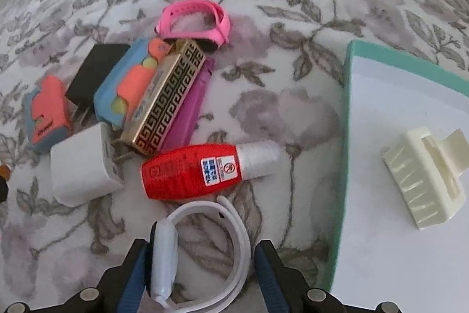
If this photo were flipped upside down, would the pink wristband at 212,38 appear below the red bottle at 196,170?
Answer:
yes
If the photo is trimmed a little at a time from the top, which of the white charger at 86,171 or the pink wristband gets cut off first?
Answer:
the pink wristband
If the white charger tows the red bottle at 196,170 behind it, which way is the pair heading in the image, left or right?
Answer:
left
When passing the pink wristband over to the white charger, does the object travel rightward in the photo?
Answer:
no
